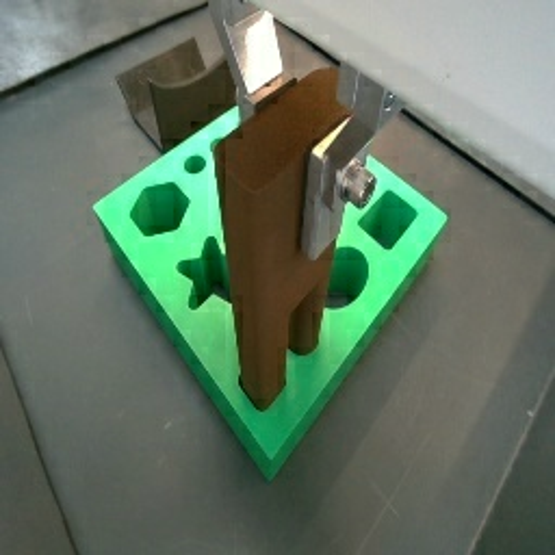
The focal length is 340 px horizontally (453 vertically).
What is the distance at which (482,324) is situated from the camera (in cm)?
31.7

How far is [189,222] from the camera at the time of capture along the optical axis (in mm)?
298

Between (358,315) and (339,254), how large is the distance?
52mm

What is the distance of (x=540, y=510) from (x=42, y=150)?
54.7 centimetres

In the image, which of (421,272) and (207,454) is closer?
(207,454)

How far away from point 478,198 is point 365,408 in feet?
0.821

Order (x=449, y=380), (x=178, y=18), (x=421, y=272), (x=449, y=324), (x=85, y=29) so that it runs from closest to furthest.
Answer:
(x=449, y=380)
(x=449, y=324)
(x=421, y=272)
(x=85, y=29)
(x=178, y=18)

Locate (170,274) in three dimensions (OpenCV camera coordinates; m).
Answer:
(-0.081, -0.003, 0.273)

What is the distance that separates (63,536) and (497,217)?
0.461 meters

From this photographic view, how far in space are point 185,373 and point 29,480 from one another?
11.8 centimetres

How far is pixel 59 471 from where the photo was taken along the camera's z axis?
250mm

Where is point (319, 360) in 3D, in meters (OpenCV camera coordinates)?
(0.035, 0.043, 0.242)

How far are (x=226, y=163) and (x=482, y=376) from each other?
0.282 m

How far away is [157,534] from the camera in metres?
0.234

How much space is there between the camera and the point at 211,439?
0.867 feet

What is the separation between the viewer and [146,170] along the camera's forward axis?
1.072ft

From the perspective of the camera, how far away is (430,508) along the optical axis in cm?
24.6

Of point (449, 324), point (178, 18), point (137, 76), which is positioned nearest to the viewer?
point (449, 324)

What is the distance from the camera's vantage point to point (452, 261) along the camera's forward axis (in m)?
0.349

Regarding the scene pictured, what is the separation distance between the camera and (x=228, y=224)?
0.436 ft

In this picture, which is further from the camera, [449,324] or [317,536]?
[449,324]

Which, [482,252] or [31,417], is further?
[482,252]

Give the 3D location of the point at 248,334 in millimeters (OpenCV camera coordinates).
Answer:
(-12, 21, 173)
